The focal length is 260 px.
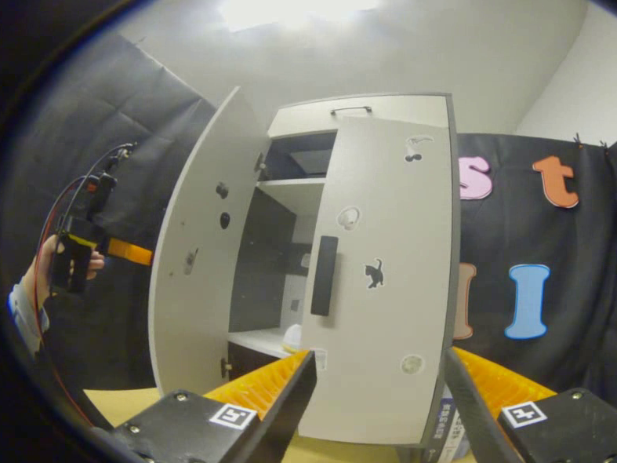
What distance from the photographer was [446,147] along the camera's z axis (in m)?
0.462

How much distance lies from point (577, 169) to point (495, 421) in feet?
3.926

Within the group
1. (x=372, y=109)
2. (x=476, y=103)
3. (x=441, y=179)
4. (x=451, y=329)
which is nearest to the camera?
(x=451, y=329)

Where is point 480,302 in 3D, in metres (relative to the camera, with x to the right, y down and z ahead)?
(0.591, 0.285, 0.695)

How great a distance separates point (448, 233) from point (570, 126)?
1480mm

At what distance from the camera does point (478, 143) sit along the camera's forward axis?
34.09 inches

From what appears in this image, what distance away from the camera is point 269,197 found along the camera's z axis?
724 mm

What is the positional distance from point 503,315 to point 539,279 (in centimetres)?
20.4

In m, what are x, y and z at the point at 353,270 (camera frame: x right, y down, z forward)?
(0.081, 0.081, 0.447)

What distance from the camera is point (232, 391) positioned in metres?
0.094

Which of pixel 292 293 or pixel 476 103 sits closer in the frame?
pixel 292 293

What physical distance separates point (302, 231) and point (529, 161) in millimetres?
995

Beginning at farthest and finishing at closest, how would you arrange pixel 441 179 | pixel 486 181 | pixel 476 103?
pixel 476 103 > pixel 486 181 > pixel 441 179

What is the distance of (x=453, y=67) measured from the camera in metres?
1.194

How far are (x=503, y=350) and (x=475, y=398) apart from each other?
88.2 centimetres

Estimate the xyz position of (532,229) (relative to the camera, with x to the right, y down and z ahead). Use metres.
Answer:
(0.805, -0.026, 0.645)

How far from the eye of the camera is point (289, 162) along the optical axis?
0.777 m

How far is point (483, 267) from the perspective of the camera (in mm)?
724

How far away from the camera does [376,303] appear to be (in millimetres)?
416

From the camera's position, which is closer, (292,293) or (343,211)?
(343,211)

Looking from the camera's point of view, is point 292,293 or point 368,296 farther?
point 292,293

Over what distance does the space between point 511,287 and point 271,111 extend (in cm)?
102.7

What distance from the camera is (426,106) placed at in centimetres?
52.2
